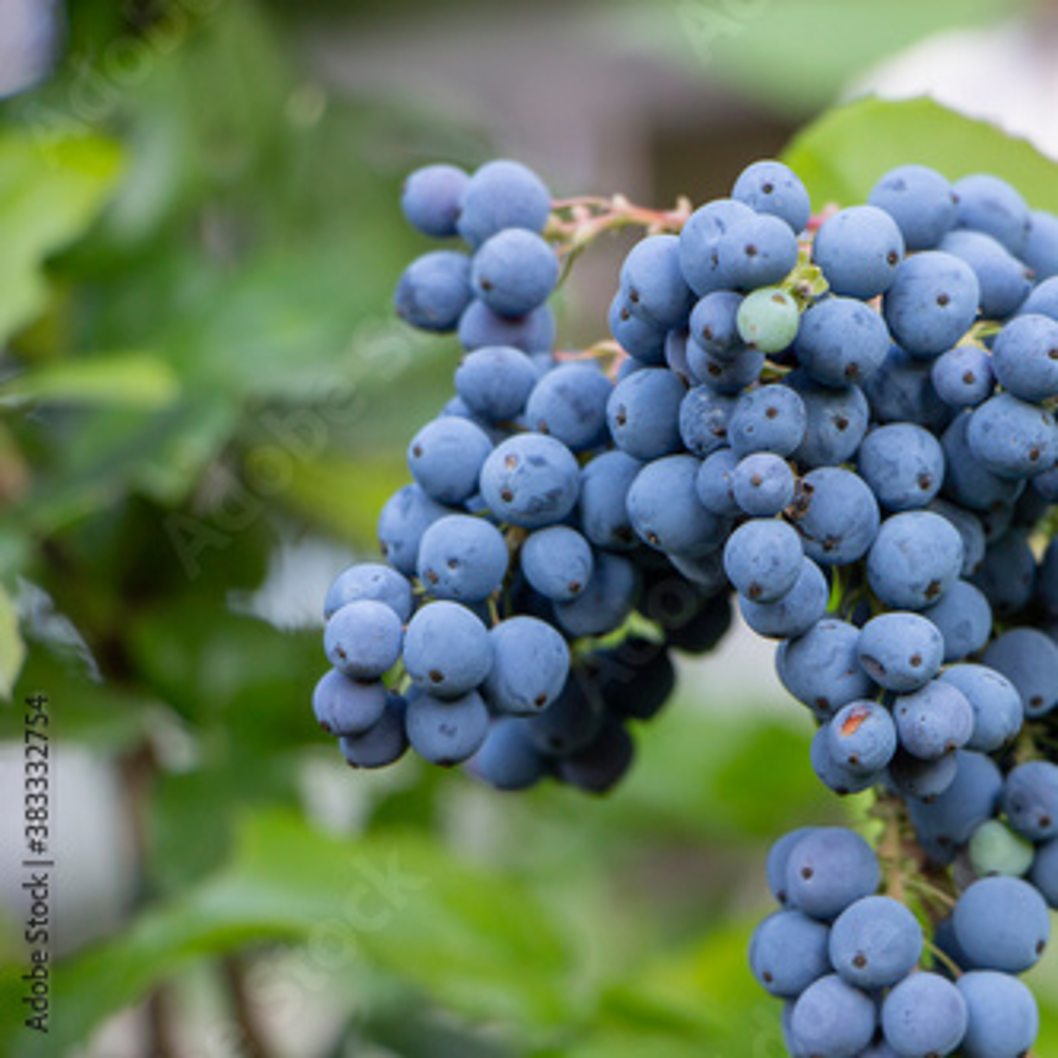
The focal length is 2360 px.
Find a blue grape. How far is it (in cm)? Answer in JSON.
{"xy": [932, 303], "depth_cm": 34.2}
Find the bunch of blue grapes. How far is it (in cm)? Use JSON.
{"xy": [830, 532], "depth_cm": 33.6}
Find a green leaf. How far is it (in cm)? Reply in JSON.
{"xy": [938, 147], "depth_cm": 42.7}
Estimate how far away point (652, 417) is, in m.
0.343
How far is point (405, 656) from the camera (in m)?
0.334
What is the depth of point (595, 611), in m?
0.357
